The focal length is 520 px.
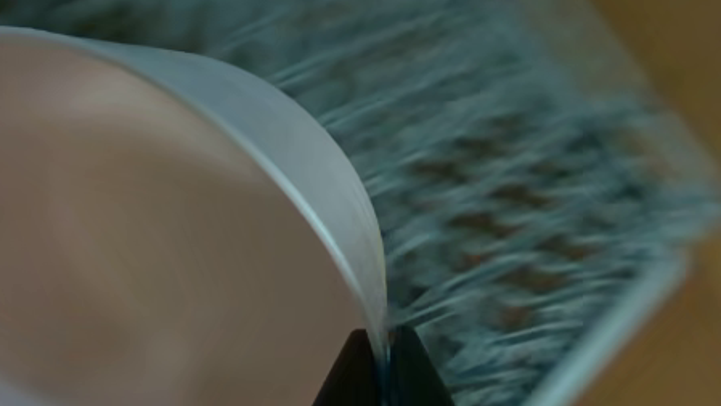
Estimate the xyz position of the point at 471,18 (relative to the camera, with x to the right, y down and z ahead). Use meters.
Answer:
(0.101, -0.168, 0.465)

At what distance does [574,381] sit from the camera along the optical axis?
416 millimetres

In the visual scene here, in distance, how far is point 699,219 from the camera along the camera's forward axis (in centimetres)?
45.8

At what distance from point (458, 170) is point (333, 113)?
0.11 metres

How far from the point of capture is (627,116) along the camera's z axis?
1.537ft

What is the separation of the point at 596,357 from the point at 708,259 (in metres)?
0.19

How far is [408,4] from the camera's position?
0.45 metres

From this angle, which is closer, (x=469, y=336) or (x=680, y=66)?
(x=469, y=336)

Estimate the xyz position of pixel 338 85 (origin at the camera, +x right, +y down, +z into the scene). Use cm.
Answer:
(-1.8, -9.6, 42.2)

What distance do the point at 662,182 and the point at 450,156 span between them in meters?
0.20

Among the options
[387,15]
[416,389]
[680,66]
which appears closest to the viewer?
[416,389]

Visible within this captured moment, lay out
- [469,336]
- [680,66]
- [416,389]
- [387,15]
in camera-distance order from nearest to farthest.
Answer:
[416,389], [469,336], [387,15], [680,66]

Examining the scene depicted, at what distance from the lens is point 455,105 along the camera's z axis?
0.45 meters

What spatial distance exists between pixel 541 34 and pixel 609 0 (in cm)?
9.6

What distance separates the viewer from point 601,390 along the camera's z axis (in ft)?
1.39

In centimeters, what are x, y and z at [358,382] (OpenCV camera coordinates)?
(0.0, 2.5, 7.3)

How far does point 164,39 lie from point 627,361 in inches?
18.09

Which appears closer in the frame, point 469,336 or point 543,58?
point 469,336

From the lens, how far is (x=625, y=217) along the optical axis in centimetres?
46.3

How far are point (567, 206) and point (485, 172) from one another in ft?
0.27

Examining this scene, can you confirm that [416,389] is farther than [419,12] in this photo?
No

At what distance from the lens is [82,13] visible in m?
0.37

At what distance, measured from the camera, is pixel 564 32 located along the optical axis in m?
0.48
